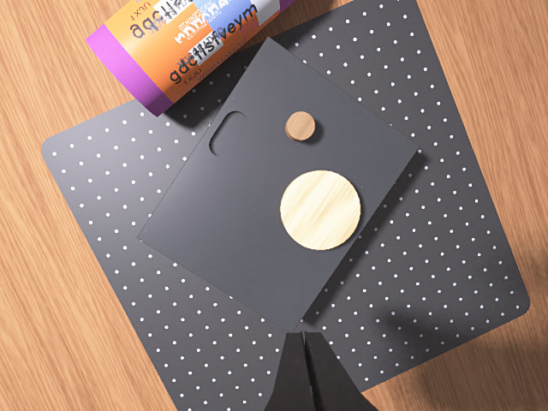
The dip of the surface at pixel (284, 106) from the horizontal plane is 0 degrees.
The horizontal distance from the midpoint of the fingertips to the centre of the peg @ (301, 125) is 4.3 inches.
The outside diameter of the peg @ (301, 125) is 0.7 inches.
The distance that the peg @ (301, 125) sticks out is 0.5 inches.
